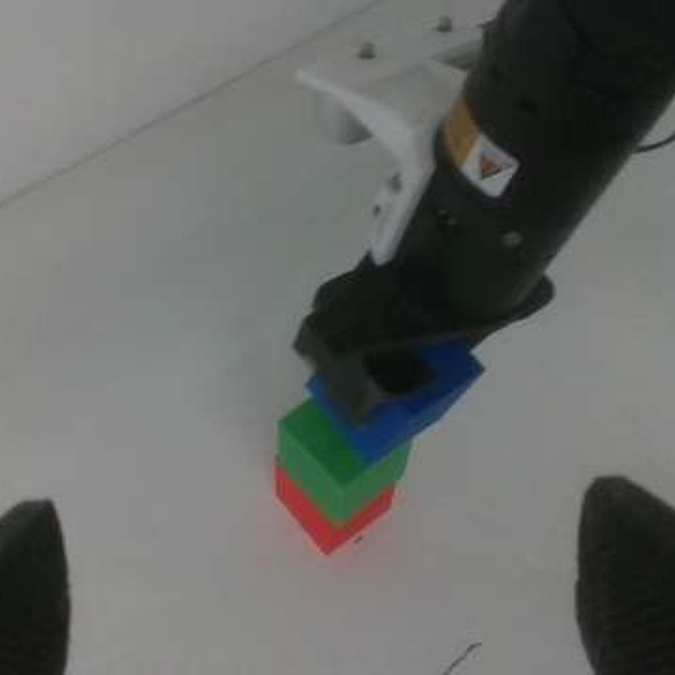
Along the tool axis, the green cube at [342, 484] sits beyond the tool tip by 25.9 centimetres.
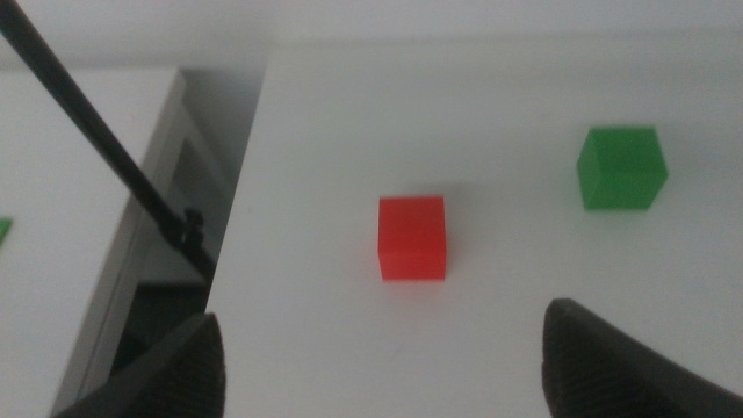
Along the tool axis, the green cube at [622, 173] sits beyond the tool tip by 28.5 centimetres.
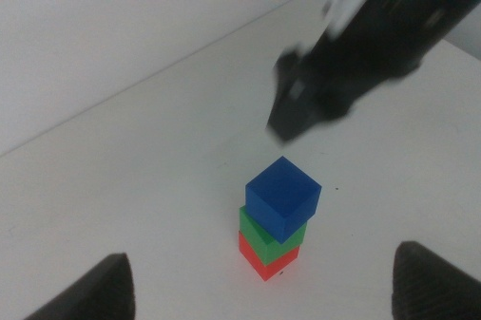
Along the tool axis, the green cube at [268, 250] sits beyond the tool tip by 26.5 centimetres.
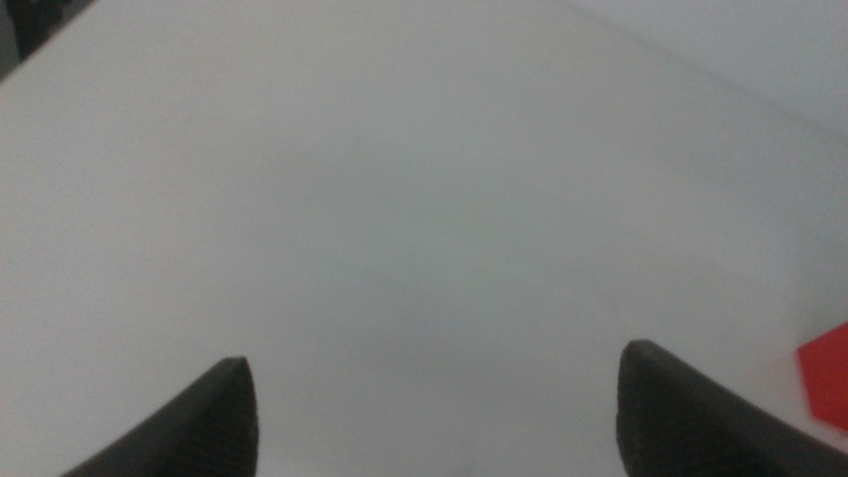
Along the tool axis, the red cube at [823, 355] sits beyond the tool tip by 22.0 centimetres.
